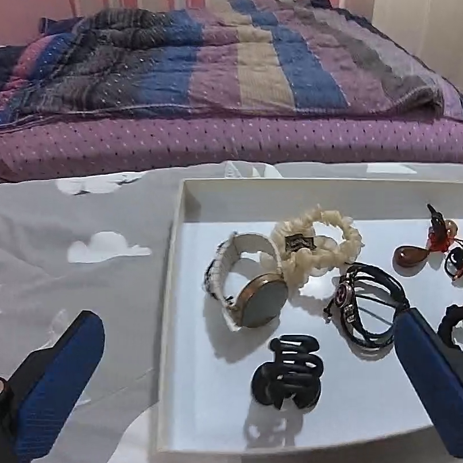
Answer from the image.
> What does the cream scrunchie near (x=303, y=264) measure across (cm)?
7.1
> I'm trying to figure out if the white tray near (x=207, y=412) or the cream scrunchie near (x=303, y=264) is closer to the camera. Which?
white tray
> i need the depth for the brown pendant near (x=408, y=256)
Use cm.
30.1
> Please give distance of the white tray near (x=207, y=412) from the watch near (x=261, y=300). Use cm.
8.7
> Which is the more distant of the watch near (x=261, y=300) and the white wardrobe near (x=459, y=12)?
white wardrobe
